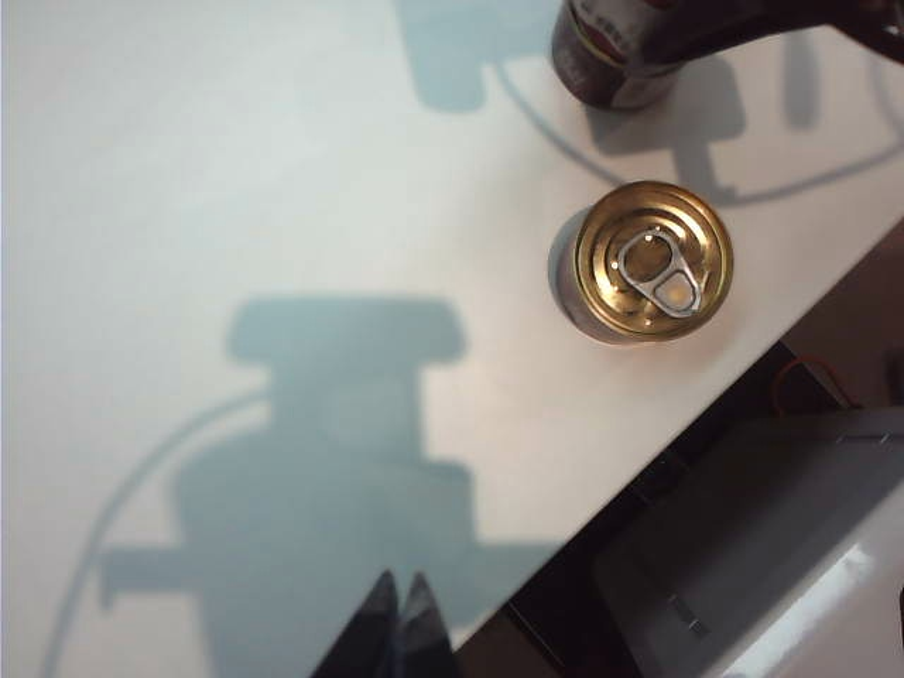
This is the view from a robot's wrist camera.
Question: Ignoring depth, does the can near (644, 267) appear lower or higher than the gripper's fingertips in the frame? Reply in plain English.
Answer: The can near (644, 267) is higher in the frame.

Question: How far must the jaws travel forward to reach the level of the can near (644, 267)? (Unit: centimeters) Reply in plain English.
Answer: Only counting the approach direction, the can near (644, 267) is forward of the fingertip plane by 13.9 centimeters.

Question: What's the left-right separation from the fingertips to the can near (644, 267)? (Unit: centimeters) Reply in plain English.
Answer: To be in line with the can near (644, 267), the fingertips should slide 6.9 centimeters to the right.

